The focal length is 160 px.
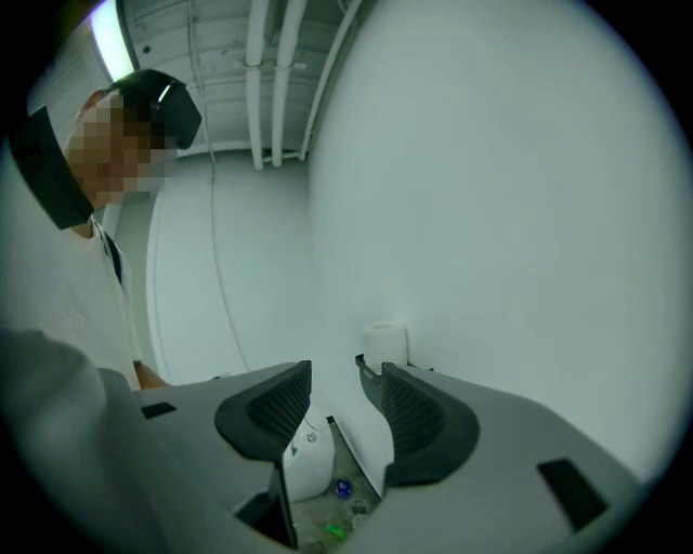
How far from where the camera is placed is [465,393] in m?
0.057

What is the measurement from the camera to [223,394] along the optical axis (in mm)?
55

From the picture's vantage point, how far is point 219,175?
865 millimetres

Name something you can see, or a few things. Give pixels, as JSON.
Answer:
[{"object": "grey stone-patterned floor", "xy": [352, 509]}, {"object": "holder", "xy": [370, 374]}, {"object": "white ceramic toilet", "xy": [305, 460]}, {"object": "toilet paper roll", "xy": [384, 344]}]
